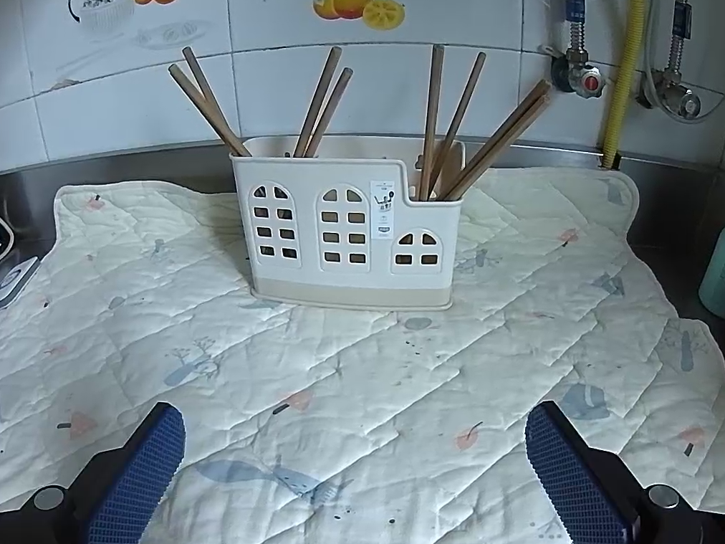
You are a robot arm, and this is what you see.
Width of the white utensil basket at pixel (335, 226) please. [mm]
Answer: roughly 187 millimeters
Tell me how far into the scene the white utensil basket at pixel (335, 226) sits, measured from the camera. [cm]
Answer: roughly 36.4 centimeters
